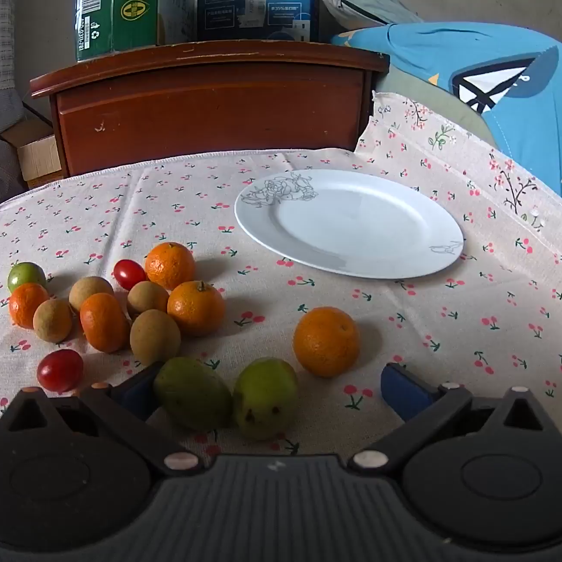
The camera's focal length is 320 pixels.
Suppose the green fruit at (192, 393) gets flicked horizontally so it crosses the whole picture before leaving. Does it go left or right?
=> Right.
Suppose a gust pushed the green fruit at (192, 393) rightward in the camera's view. Would that bring it nearer to the orange fruit at (326, 336) side to side?
=> Yes.
